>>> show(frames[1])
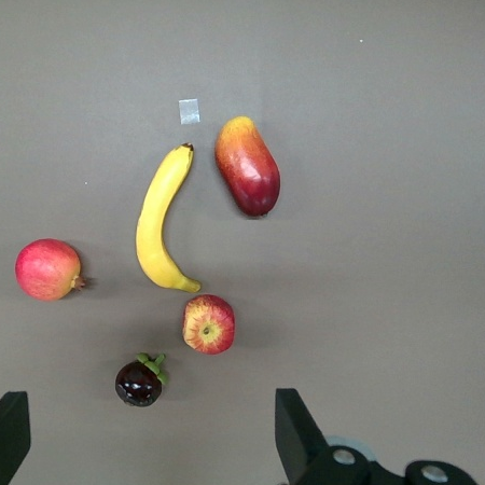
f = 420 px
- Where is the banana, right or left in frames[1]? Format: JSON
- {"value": "left"}
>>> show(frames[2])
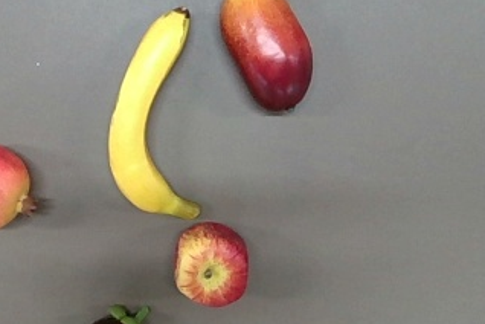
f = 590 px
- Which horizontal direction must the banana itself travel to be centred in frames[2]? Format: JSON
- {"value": "right"}
